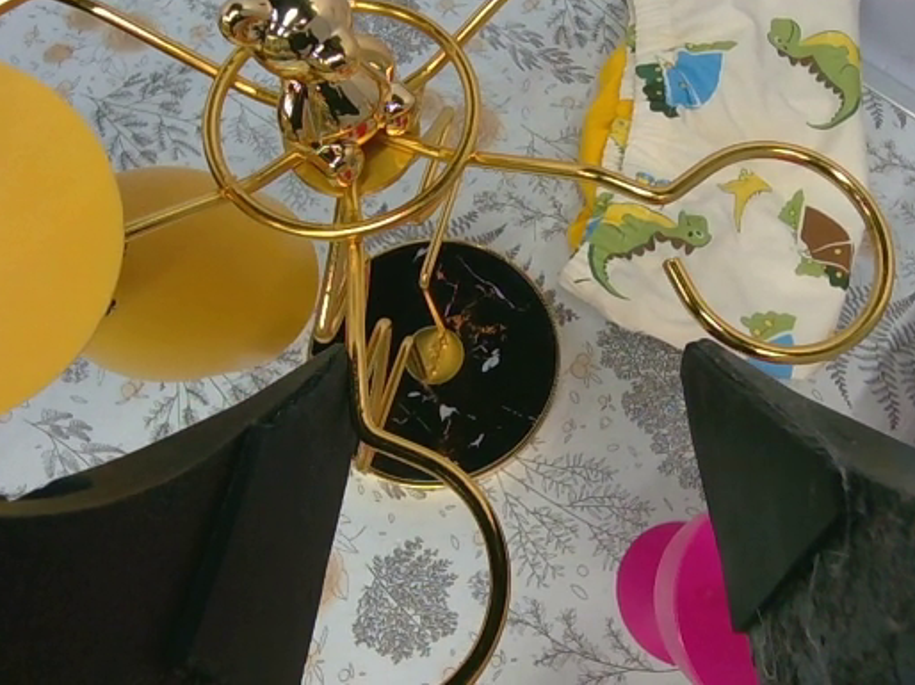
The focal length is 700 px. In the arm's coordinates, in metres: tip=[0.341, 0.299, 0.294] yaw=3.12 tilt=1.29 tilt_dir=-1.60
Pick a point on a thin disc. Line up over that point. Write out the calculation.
Thin disc: at (36, 209)
Spot straight below the gripper: (516, 496)
Offset right in the picture ≈ -0.095 m
Offset up in the picture ≈ 0.021 m
Picture right, in the arm's axes = (cos(yaw), sin(yaw)) = (cos(3.12), sin(3.12)) = (-1.000, 0.022)
Picture up, in the arm's axes = (-sin(yaw), cos(yaw)) = (-0.022, -1.000)
Move = offset right * picture right + offset up * picture up = -0.095 * (-1.000, 0.022) + 0.021 * (-0.022, -1.000) = (0.095, -0.023) m
New position = tip + move = (0.341, 0.299) + (0.095, -0.023) = (0.436, 0.276) m
Length of the move = sqrt(0.095^2 + (-0.023)^2) = 0.098 m
Lined up before the move (within 0.02 m)? 0.098 >= 0.02, so no
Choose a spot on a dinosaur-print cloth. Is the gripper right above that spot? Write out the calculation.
Dinosaur-print cloth: at (741, 52)
Spot straight below the gripper: (516, 496)
Offset right in the picture ≈ 0.149 m
Offset up in the picture ≈ 0.280 m
Picture right, in the arm's axes = (cos(yaw), sin(yaw)) = (cos(3.12), sin(3.12)) = (-1.000, 0.022)
Picture up, in the arm's axes = (-sin(yaw), cos(yaw)) = (-0.022, -1.000)
Move = offset right * picture right + offset up * picture up = 0.149 * (-1.000, 0.022) + 0.280 * (-0.022, -1.000) = (-0.155, -0.277) m
New position = tip + move = (0.341, 0.299) + (-0.155, -0.277) = (0.186, 0.022) m
Length of the move = sqrt((-0.155)^2 + (-0.277)^2) = 0.317 m
Lined up (within 0.02 m)? 0.317 >= 0.02, so no
